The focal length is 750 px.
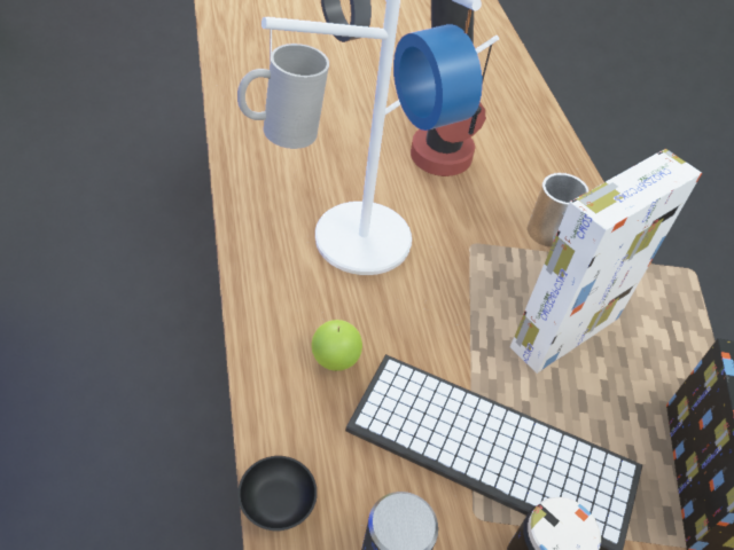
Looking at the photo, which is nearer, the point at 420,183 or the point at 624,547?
the point at 624,547

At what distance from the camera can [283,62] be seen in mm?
902

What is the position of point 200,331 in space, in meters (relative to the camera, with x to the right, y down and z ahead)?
(-0.434, 0.147, 1.915)

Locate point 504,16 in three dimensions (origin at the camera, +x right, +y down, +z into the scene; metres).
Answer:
(0.305, -0.578, 1.687)

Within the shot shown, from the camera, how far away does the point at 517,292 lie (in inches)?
45.53

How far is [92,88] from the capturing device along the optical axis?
253.3 cm

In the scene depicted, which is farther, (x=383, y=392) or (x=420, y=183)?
(x=420, y=183)

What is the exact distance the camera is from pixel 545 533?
31.32 inches

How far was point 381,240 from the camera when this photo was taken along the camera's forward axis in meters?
1.184

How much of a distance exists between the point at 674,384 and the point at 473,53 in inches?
22.94

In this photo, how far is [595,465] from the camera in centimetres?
95.7

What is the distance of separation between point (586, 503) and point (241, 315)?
52.4cm

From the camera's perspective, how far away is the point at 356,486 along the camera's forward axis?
0.925 metres

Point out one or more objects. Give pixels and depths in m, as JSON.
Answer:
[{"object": "mug", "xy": [553, 209], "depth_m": 1.169}, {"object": "bowl", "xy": [276, 493], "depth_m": 0.905}]

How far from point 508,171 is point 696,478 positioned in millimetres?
619

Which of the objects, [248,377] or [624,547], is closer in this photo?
[624,547]

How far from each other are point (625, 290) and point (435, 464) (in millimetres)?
369

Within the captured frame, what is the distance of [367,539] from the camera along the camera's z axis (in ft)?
2.620
